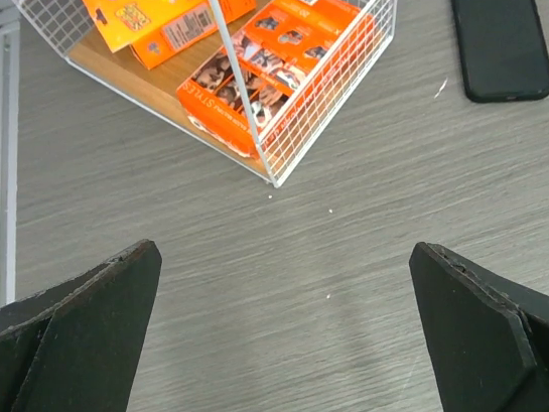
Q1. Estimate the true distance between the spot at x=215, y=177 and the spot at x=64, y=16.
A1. 29.3 centimeters

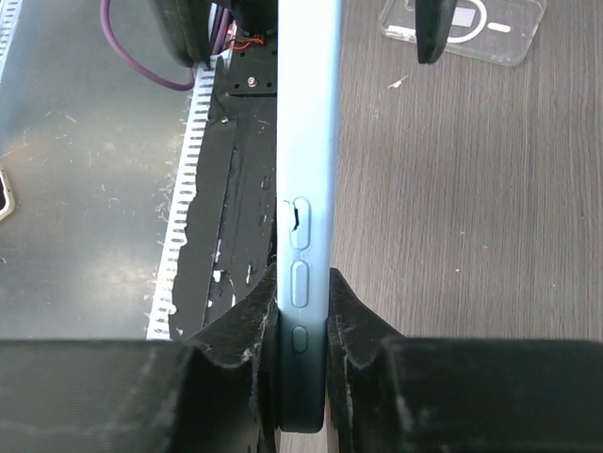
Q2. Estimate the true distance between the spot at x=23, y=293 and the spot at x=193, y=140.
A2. 28.8 centimeters

